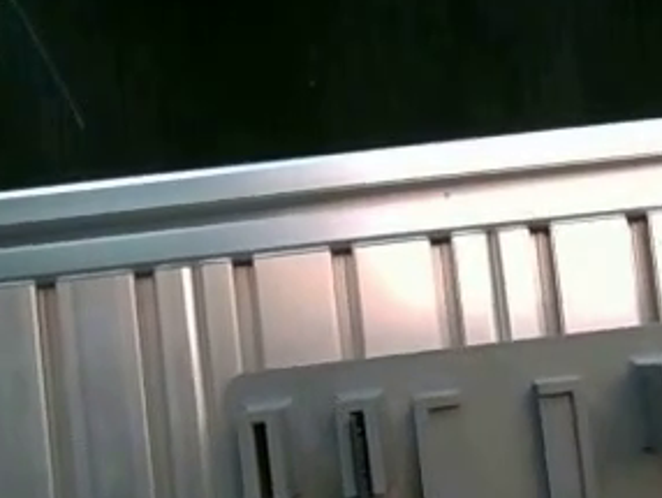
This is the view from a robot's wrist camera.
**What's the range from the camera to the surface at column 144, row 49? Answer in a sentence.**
In camera coordinates, the surface at column 144, row 49 has a depth of 122.3 cm.

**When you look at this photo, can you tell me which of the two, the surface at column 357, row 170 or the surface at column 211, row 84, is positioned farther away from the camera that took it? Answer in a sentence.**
Between the surface at column 211, row 84 and the surface at column 357, row 170, the one that lies farther from the camera is the surface at column 211, row 84.

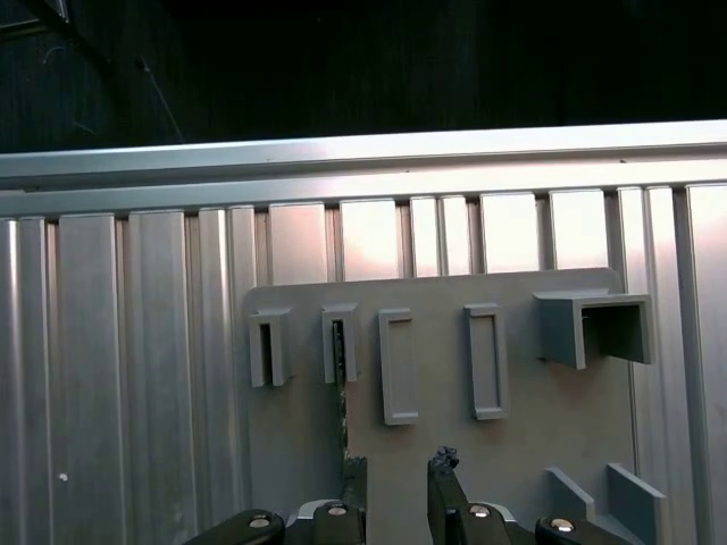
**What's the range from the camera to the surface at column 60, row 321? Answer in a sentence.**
In camera coordinates, the surface at column 60, row 321 has a depth of 24.8 cm.

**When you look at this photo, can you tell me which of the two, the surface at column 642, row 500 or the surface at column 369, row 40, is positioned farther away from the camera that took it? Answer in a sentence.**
Between the surface at column 369, row 40 and the surface at column 642, row 500, the one that lies farther from the camera is the surface at column 369, row 40.

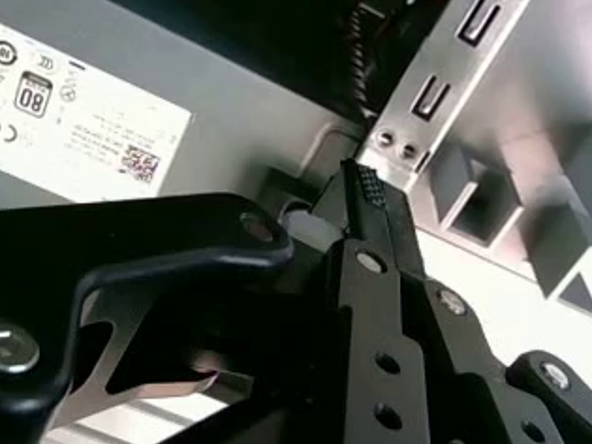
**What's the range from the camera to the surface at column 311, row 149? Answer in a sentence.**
In camera coordinates, the surface at column 311, row 149 has a depth of 21.3 cm.

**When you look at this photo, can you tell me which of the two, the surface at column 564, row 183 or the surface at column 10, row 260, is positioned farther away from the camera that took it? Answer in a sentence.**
Between the surface at column 10, row 260 and the surface at column 564, row 183, the one that lies farther from the camera is the surface at column 564, row 183.

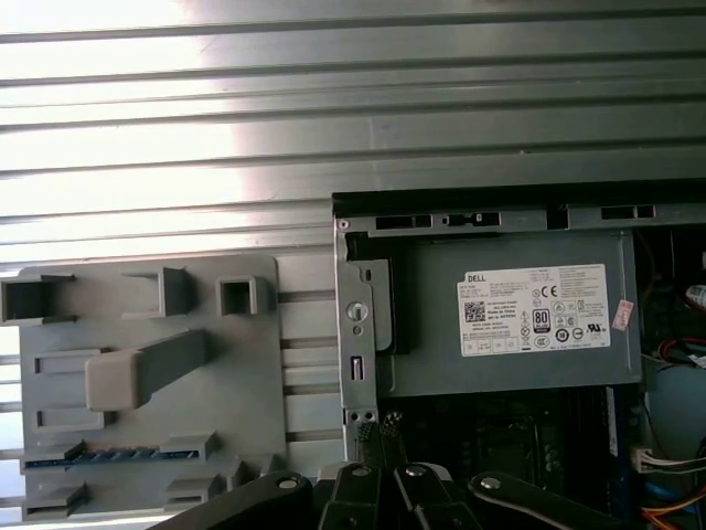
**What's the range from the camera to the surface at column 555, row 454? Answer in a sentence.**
In camera coordinates, the surface at column 555, row 454 has a depth of 35.9 cm.

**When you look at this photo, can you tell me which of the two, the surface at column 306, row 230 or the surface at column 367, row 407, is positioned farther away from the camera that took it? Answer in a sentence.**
Between the surface at column 367, row 407 and the surface at column 306, row 230, the one that lies farther from the camera is the surface at column 306, row 230.

